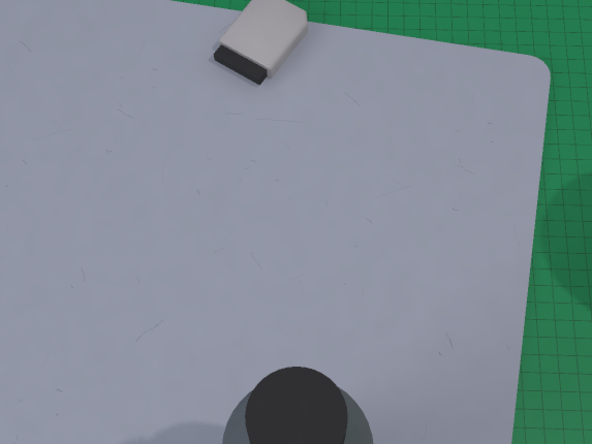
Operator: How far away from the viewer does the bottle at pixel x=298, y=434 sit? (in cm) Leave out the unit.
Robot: 29.4
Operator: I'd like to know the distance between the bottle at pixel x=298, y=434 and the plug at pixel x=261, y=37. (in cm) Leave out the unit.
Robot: 26.7
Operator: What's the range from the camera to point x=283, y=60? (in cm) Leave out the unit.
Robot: 51.3
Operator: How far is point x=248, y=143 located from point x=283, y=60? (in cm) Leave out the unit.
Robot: 4.9
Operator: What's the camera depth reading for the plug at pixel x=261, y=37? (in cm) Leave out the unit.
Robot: 51.1
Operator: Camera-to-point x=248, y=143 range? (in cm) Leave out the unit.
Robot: 49.8
